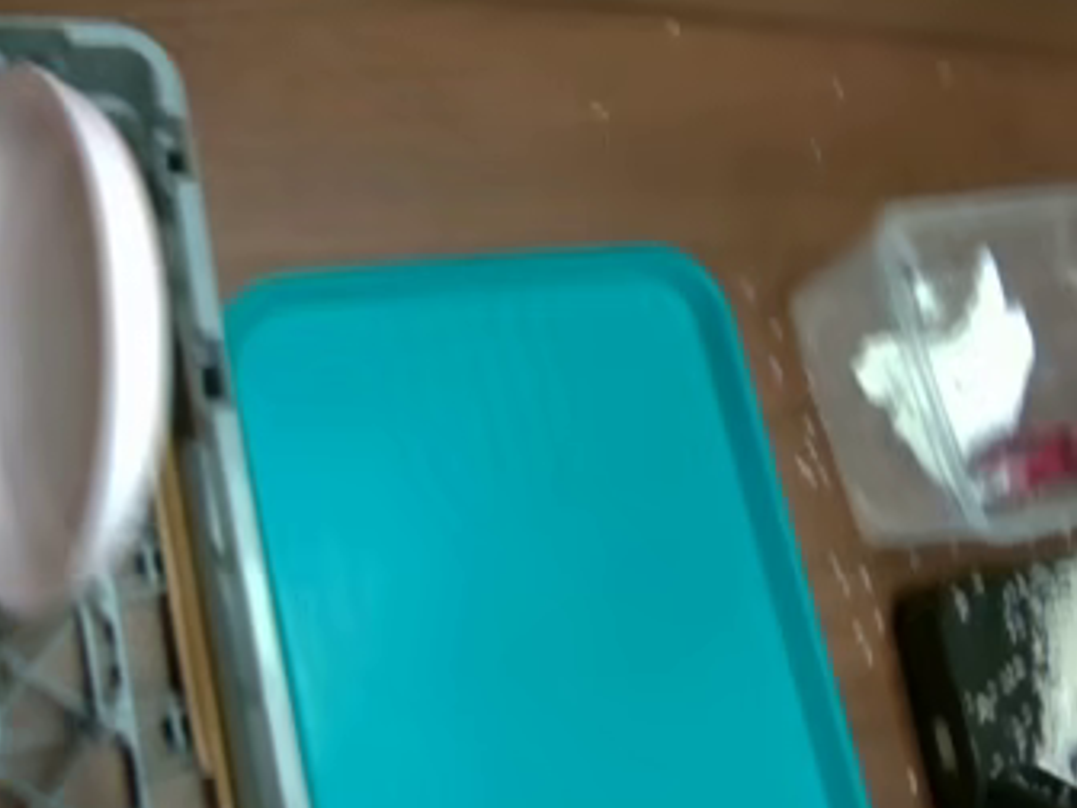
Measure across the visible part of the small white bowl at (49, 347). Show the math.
Physical size ≈ 16.5 cm
Edges: (40, 71), (59, 606)
Size in the image = √((59 - 40)² + (606 - 71)²) = 535 px
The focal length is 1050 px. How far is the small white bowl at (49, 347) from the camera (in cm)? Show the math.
Depth = focal length · physical size / size in the image = 1050 · 16.5 / 535 = 32.4 cm
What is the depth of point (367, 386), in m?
0.53
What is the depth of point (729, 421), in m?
0.60
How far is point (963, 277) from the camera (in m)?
0.66
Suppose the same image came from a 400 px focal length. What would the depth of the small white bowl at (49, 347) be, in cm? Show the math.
Depth = focal length · physical size / size in the image = 400 · 16.5 / 535 = 12.3 cm
